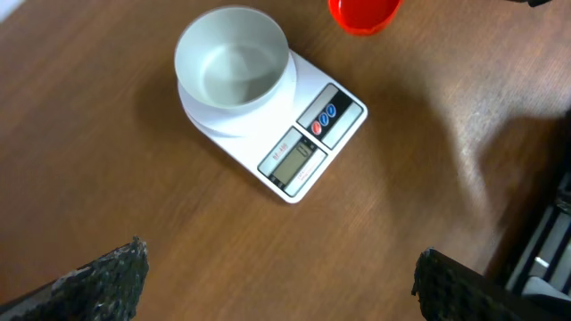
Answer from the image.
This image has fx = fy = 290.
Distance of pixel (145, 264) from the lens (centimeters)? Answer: Roughly 9.6 centimeters
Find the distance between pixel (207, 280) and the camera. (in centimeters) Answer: Roughly 32.7 centimeters
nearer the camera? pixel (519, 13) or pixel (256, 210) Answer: Pixel (256, 210)
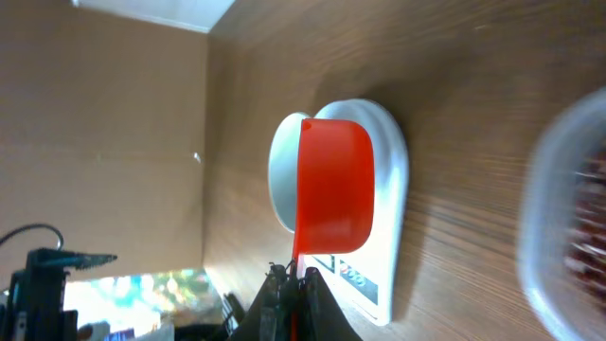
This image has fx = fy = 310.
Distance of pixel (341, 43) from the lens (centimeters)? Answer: Roughly 38.7 centimeters
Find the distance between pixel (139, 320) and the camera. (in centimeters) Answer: Roughly 254.3 centimeters
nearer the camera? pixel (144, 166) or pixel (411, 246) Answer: Pixel (411, 246)
